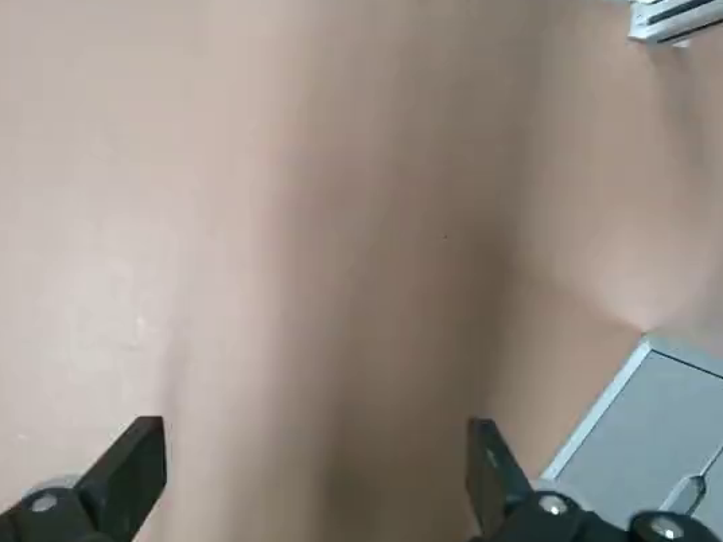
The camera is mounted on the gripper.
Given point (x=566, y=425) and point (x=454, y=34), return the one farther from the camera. Point (x=566, y=425).
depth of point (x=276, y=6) About 53.7 centimeters.
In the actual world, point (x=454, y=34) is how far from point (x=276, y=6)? About 19.9 centimeters.
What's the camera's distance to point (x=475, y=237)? About 62.3 centimeters.
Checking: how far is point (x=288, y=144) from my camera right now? About 56.0 centimeters.
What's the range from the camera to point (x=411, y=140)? About 58.9 centimeters.
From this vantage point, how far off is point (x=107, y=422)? About 56.1 centimeters.
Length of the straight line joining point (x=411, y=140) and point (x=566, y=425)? About 41.9 centimeters.
